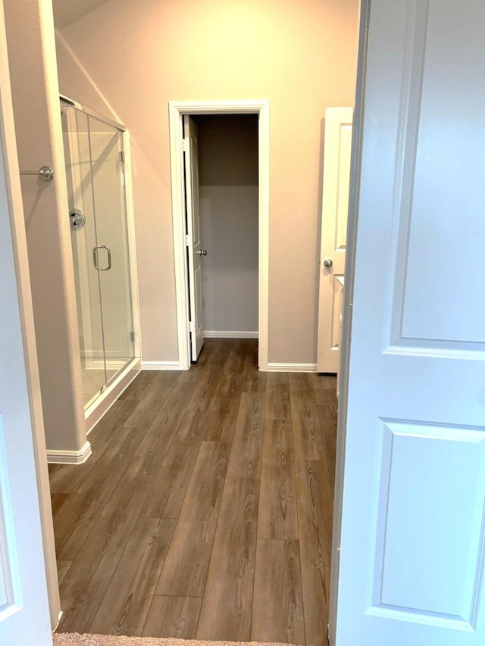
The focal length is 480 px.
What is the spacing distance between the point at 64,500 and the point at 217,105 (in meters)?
2.96

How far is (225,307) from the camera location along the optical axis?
17.0 feet

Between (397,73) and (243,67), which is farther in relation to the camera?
(243,67)

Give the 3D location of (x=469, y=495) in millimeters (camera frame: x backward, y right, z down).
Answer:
(-1291, 612, 466)

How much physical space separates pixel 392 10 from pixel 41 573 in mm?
1807

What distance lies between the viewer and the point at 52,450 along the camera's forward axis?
2689mm

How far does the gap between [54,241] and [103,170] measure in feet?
4.47

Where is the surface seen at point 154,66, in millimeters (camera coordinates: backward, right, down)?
(-3658, -669, -1964)

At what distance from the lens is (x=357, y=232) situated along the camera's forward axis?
122 centimetres

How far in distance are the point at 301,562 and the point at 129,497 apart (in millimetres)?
915

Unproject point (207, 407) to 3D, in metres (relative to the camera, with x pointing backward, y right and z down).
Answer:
(-3.42, -0.25, 0.60)

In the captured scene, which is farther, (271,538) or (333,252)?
(333,252)

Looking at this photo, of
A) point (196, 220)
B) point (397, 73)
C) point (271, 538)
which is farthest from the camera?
point (196, 220)

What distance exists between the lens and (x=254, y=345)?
4.95m

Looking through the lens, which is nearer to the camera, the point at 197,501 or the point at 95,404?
the point at 197,501

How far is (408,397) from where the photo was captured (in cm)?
127

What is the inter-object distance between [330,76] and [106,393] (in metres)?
2.87

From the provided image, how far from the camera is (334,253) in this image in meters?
3.79

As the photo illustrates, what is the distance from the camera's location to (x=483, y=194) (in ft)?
3.76

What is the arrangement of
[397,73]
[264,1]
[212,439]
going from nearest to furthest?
[397,73] < [212,439] < [264,1]

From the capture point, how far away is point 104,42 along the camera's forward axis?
3.62 metres

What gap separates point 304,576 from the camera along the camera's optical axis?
6.05 feet

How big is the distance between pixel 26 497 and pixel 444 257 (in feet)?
4.39
